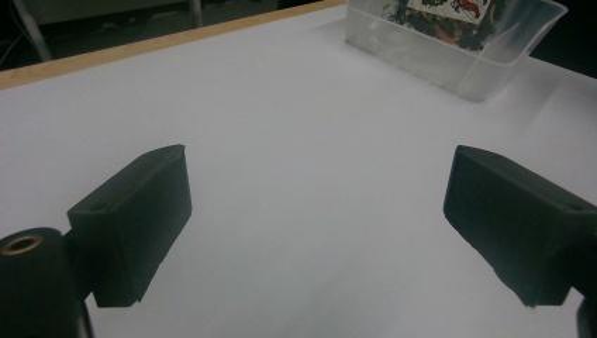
> How far off is the tub at (466,66) from whoever took this picture? Round it. Spell it out.
Thirty-five centimetres.
> The spot at (183,20) or the spot at (524,141), which one's closer?
The spot at (524,141).
> From the camera's point of view, which is nearer: the spot at (111,248) or the spot at (444,135)?
The spot at (111,248).
